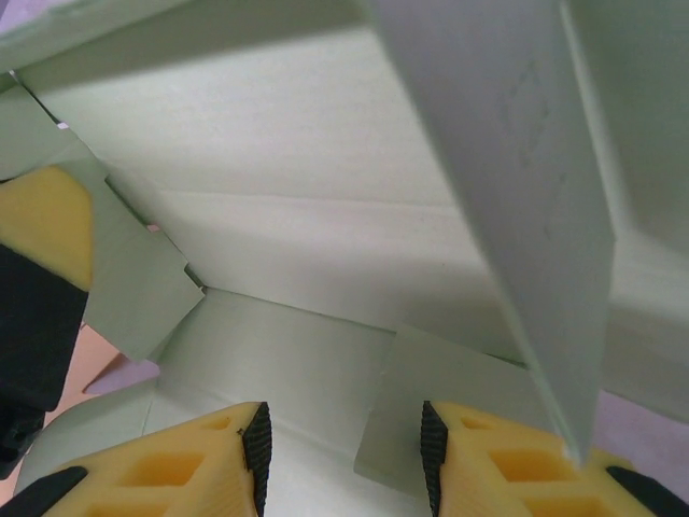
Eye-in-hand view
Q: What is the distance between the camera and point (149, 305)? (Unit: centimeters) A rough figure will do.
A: 17 centimeters
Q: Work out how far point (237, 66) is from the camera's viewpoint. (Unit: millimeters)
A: 81 millimeters
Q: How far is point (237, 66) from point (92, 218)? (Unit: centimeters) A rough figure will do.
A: 9 centimeters
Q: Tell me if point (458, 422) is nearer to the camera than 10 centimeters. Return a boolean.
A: True
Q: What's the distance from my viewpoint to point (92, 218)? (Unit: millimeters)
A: 138 millimeters
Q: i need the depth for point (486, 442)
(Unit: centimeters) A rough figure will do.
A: 7 centimeters
